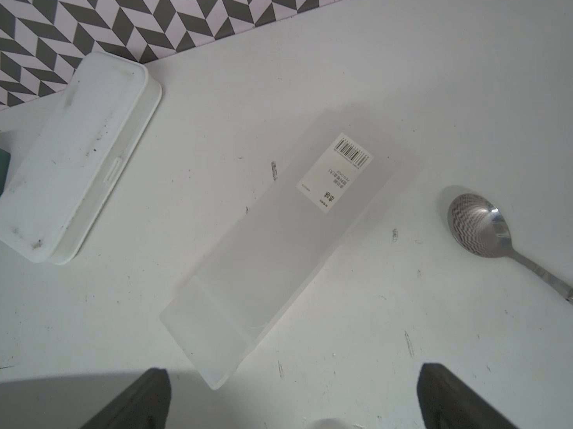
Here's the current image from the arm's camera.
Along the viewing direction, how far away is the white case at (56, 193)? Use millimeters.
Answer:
approx. 247 millimeters
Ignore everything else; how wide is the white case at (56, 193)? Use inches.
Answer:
approx. 3.6 inches
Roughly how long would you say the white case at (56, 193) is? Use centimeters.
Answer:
approx. 20.5 centimeters
